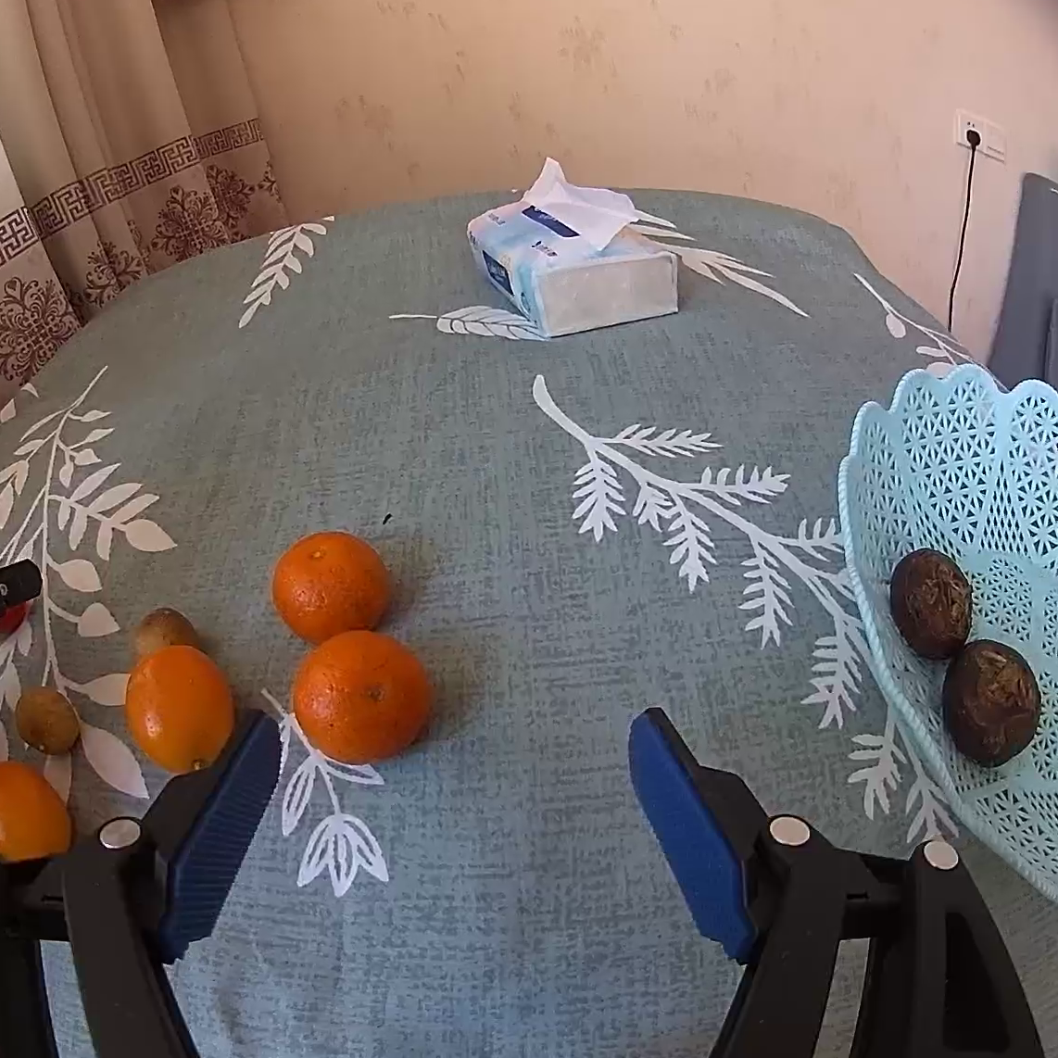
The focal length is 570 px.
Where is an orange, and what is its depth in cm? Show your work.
Pixel: (360, 693)
Opposite edges: (305, 733), (418, 661)
Size in pixels = √((418 − 305)² + (733 − 661)²) = 134 px
Real size ≈ 3.8 cm
Distance = focal length × real size ÷ size in pixels = 570 × 3.8 ÷ 134 = 16.2 cm
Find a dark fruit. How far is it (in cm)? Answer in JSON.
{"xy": [926, 593], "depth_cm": 13.4}
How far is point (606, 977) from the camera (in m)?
0.114
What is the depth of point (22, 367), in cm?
47.0
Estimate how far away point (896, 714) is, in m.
0.139
